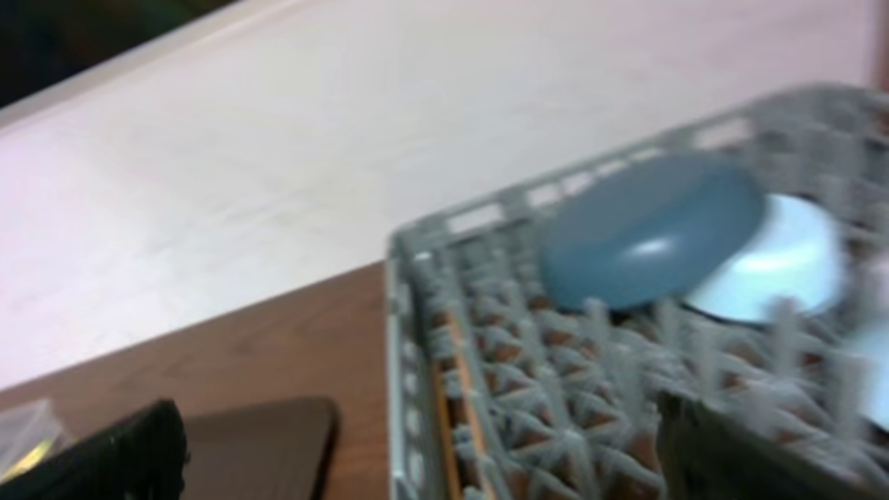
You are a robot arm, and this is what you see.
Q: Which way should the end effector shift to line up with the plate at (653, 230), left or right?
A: right
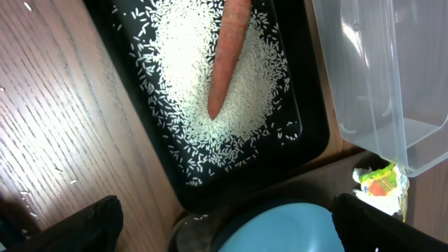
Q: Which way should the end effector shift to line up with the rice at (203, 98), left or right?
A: left
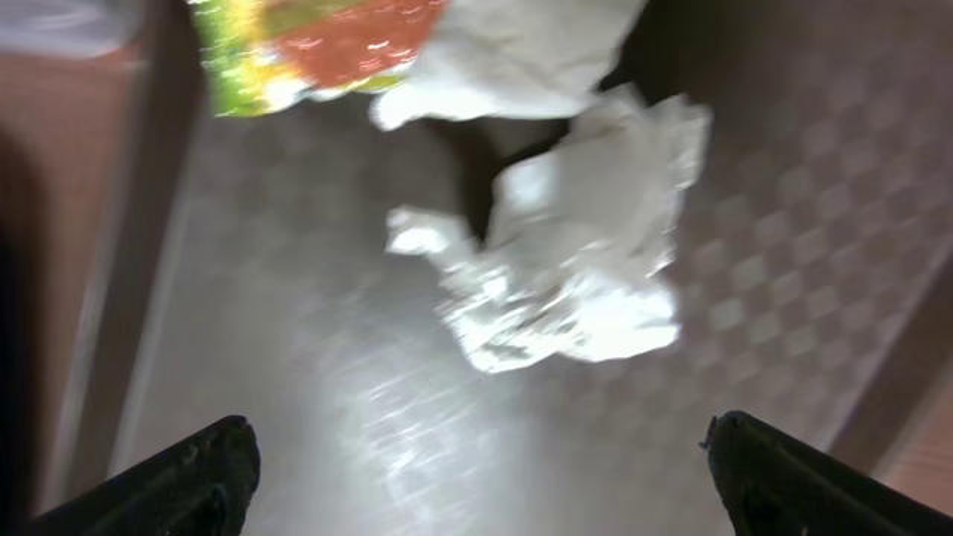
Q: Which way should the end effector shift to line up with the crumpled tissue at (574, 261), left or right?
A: right
